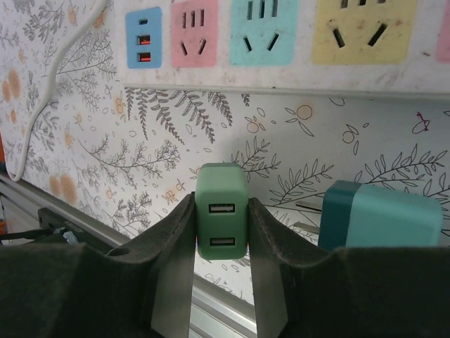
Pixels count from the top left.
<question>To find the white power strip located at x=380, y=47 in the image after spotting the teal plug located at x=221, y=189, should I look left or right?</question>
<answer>right</answer>
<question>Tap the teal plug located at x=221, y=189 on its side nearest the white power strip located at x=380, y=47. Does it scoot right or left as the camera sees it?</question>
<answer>left</answer>
